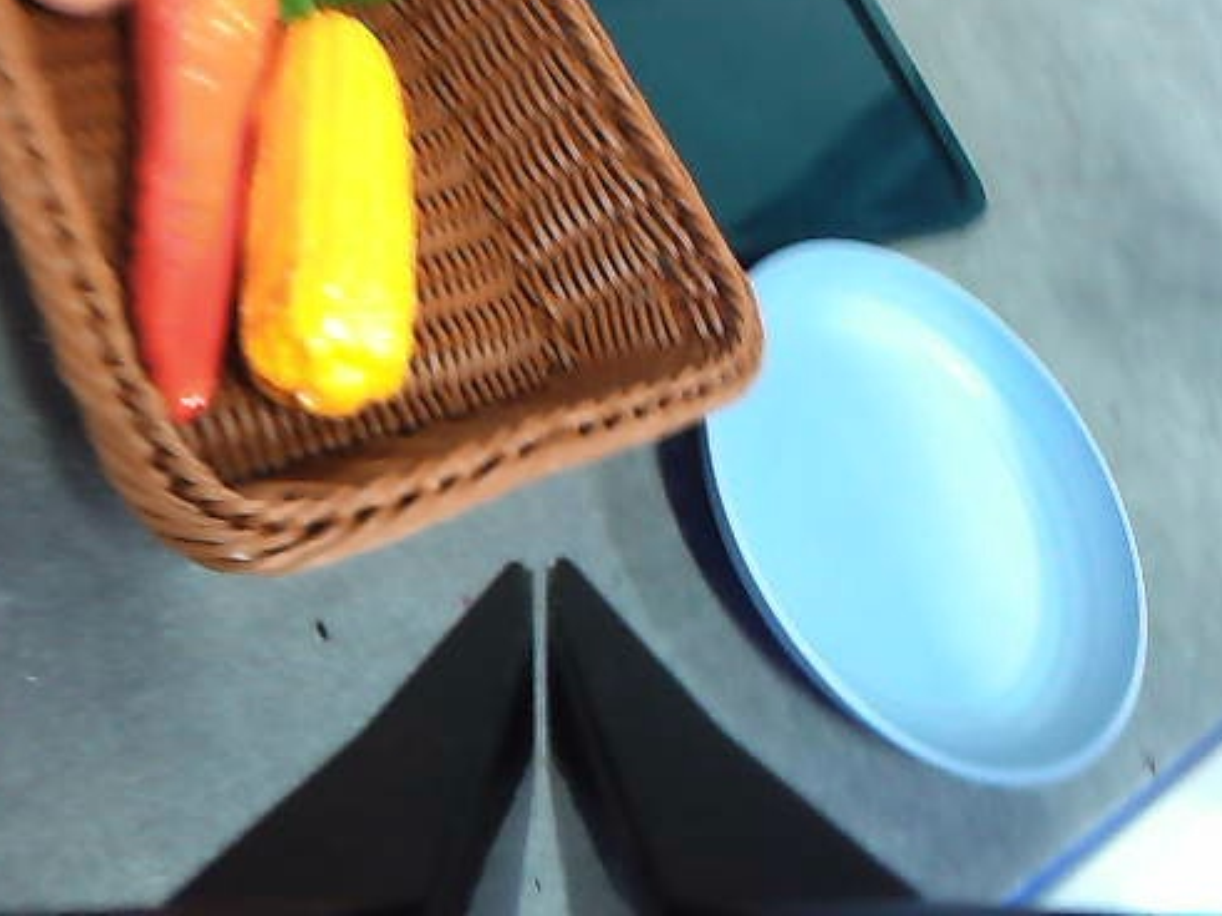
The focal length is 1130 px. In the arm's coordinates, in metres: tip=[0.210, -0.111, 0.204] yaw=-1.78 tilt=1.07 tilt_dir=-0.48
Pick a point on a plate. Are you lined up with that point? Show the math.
Plate: pixel (929, 541)
Where the gripper would land if lowered vertically: (193, 905)
Gap right in the picture ~ 0.247 m
Gap up in the picture ~ 0.139 m
Picture right, in the arm's axes = (cos(yaw), sin(yaw)) = (cos(-1.78), sin(-1.78)) = (-0.208, -0.978)
Picture up, in the arm's axes = (-sin(yaw), cos(yaw)) = (0.978, -0.208)
Move = gap right * picture right + gap up * picture up = 0.247 * (-0.208, -0.978) + 0.139 * (0.978, -0.208) = (0.085, -0.270) m
New position = tip + move = (0.210, -0.111) + (0.085, -0.270) = (0.295, -0.381) m
Length of the move = sqrt(0.085**2 + (-0.270)**2) = 0.283 m
Lined up (within 0.02 m)? 0.283 >= 0.02, so no
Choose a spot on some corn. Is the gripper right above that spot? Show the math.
Corn: pixel (332, 225)
Where the gripper would land if lowered vertically: (193, 905)
Gap right in the picture ~ -0.005 m (as if seen from straight overhead; perspective puts the point's pixel right of the landing spot)
Gap up in the picture ~ 0.145 m
Picture right, in the arm's axes = (cos(yaw), sin(yaw)) = (cos(-1.78), sin(-1.78)) = (-0.208, -0.978)
Picture up, in the arm's axes = (-sin(yaw), cos(yaw)) = (0.978, -0.208)
Move = gap right * picture right + gap up * picture up = -0.005 * (-0.208, -0.978) + 0.145 * (0.978, -0.208) = (0.143, -0.025) m
New position = tip + move = (0.210, -0.111) + (0.143, -0.025) = (0.353, -0.136) m
Length of the move = sqrt(0.143**2 + (-0.025)**2) = 0.145 m
Lined up (within 0.02 m)? 0.145 >= 0.02, so no
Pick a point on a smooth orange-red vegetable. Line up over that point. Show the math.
Smooth orange-red vegetable: pixel (205, 6)
Where the gripper would land if lowered vertically: (193, 905)
Gap right in the picture ~ -0.049 m
Gap up in the picture ~ 0.210 m
Picture right, in the arm's axes = (cos(yaw), sin(yaw)) = (cos(-1.78), sin(-1.78)) = (-0.208, -0.978)
Picture up, in the arm's axes = (-sin(yaw), cos(yaw)) = (0.978, -0.208)
Move = gap right * picture right + gap up * picture up = -0.049 * (-0.208, -0.978) + 0.210 * (0.978, -0.208) = (0.216, 0.004) m
New position = tip + move = (0.210, -0.111) + (0.216, 0.004) = (0.426, -0.107) m
Length of the move = sqrt(0.216**2 + 0.004**2) = 0.216 m
Already lined up (within 0.02 m)? 0.216 >= 0.02, so no
